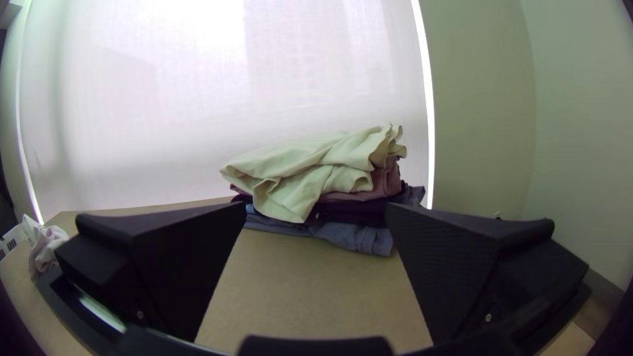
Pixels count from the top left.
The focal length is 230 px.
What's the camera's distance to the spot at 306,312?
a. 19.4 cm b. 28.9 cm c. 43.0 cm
a. 19.4 cm
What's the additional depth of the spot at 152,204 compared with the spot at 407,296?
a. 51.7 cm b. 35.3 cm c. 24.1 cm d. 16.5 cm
b. 35.3 cm
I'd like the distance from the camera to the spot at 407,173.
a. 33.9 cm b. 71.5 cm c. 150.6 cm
b. 71.5 cm
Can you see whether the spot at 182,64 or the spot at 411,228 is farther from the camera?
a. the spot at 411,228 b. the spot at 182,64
b. the spot at 182,64
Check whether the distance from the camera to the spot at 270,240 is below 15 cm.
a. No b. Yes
a. No
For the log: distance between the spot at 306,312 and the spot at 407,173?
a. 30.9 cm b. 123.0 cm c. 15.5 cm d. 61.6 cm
d. 61.6 cm
